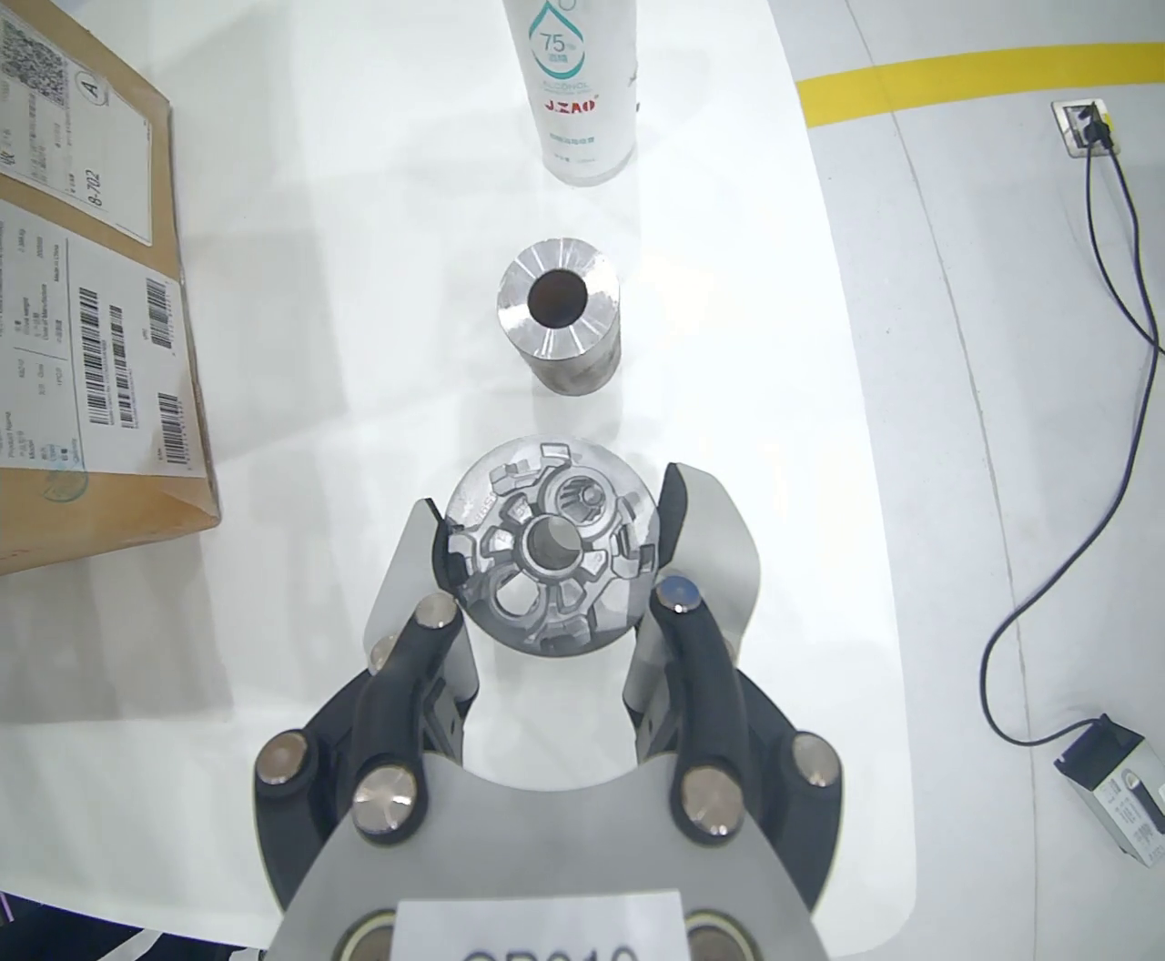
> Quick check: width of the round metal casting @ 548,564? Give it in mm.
Something like 52 mm.
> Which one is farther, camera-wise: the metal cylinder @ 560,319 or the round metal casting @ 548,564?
That's the metal cylinder.
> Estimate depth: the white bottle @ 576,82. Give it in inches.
About 5.1 in.
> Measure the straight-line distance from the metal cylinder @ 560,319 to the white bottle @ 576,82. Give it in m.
Just about 0.076 m.
